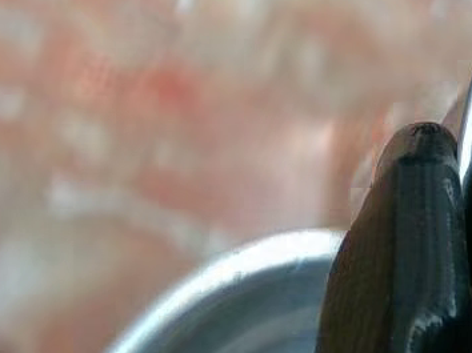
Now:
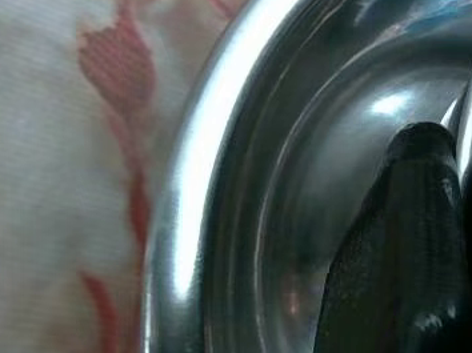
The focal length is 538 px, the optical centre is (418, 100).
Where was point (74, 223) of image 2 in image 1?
out of view
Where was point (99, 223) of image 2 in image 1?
out of view
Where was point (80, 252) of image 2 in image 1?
out of view
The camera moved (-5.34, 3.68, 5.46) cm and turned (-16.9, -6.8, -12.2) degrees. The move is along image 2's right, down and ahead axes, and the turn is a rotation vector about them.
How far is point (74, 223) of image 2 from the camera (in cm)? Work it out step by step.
Same point in image 1: out of view, so can't triangulate
Depth by eye ≈ 10.6 cm
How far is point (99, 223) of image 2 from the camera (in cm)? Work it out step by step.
Same point in image 1: out of view, so can't triangulate
Depth by eye ≈ 10.8 cm
